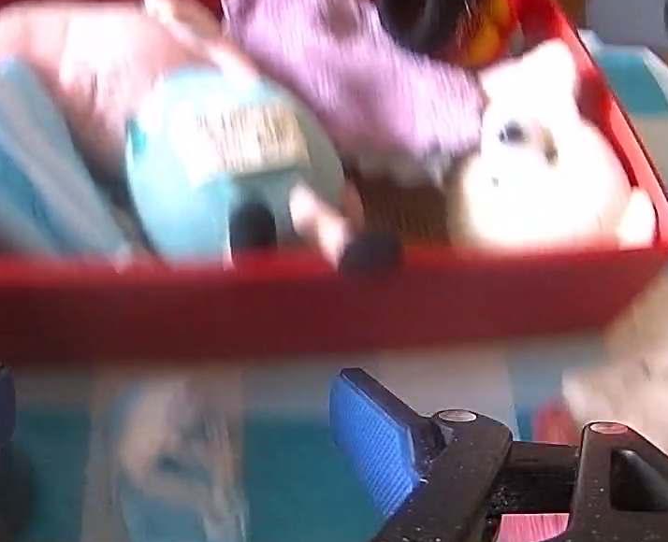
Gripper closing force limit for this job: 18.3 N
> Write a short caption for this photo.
A gripper reaches near a red box filled with soft toys on a blue and white cloth.
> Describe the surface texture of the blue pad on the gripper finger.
The blue pad has a fine, textured grid-like surface.
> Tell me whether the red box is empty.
No, the red box has several soft items in it.
> How far does the red box @ x=273, y=309 lie from the point of view of this shot? No need to be exact.
About 228 millimeters.
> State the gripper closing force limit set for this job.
18.3 N
> Which is closer: the spot at pixel x=555, y=8, the spot at pixel x=197, y=219?
The spot at pixel x=197, y=219.
